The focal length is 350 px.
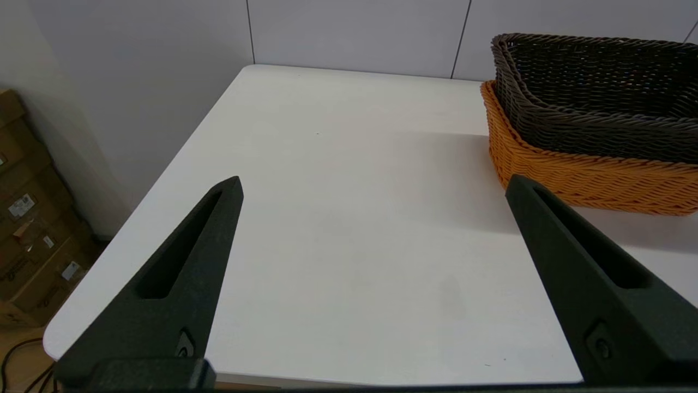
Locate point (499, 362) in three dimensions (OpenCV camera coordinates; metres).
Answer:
(0.119, 0.131, 0.285)

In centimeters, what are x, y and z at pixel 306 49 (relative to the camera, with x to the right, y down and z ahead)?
(-9.3, -29.3, 67.7)

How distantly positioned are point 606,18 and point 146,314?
2.736ft

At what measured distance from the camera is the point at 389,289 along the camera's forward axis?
1.084ft

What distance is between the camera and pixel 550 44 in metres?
0.462

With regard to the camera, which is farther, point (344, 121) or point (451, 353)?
point (344, 121)

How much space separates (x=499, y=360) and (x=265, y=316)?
197mm

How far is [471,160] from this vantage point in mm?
503

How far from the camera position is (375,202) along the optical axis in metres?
0.420

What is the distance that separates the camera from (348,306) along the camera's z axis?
31.3 cm

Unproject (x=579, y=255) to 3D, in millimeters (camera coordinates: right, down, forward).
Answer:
(54, 13, 84)

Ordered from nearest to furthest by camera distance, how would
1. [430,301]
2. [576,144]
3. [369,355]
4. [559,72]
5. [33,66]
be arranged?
[369,355], [430,301], [576,144], [559,72], [33,66]

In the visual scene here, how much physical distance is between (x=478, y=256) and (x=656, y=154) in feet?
0.732

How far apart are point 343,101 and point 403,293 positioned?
38.3 cm

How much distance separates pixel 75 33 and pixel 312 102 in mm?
493

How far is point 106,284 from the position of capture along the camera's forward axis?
0.305 meters

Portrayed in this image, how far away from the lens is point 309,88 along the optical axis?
63.0 cm

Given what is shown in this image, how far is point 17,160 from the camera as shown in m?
0.829

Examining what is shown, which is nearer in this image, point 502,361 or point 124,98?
point 502,361

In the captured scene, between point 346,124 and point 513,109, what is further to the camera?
point 346,124

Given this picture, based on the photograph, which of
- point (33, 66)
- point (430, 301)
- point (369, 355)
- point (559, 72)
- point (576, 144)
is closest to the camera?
point (369, 355)

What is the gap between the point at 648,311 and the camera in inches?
2.71

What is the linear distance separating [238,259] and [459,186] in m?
0.285
